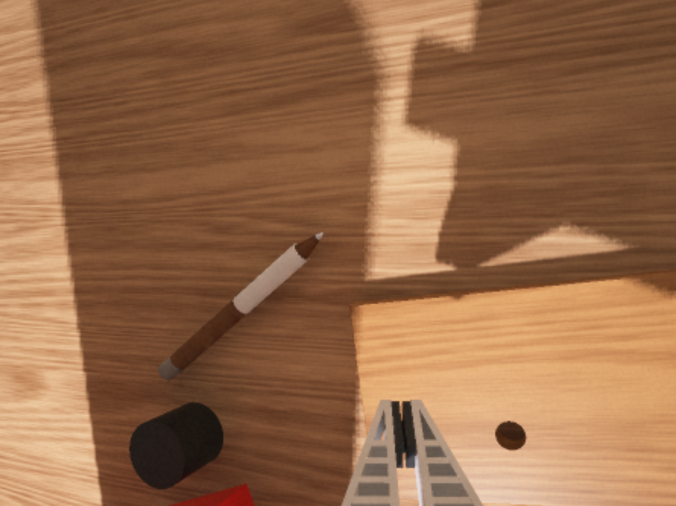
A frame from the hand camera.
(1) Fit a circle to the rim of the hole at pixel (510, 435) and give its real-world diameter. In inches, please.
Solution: 0.4 in
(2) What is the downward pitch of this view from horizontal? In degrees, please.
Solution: 67°
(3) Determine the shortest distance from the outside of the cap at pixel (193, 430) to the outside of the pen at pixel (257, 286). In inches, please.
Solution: 0.4 in
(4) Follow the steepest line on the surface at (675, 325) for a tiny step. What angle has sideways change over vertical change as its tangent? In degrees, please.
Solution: 90°
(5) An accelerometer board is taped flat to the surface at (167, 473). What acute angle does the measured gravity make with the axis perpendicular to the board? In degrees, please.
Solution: 0°
